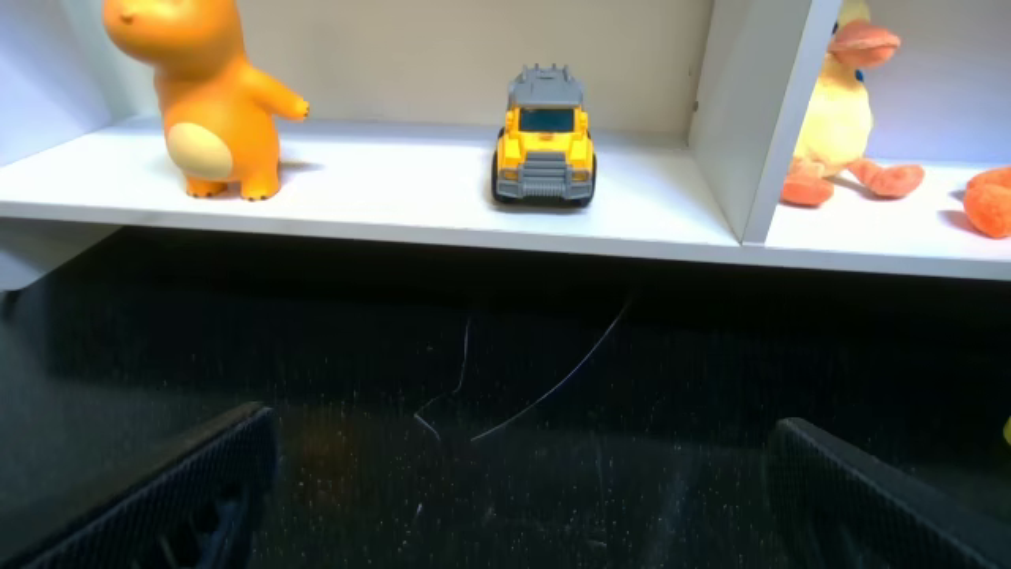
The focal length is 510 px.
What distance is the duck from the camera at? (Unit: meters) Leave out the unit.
0.320
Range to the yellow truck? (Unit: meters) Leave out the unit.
0.290
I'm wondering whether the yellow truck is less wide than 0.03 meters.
No
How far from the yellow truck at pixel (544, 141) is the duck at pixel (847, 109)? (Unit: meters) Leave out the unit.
0.199
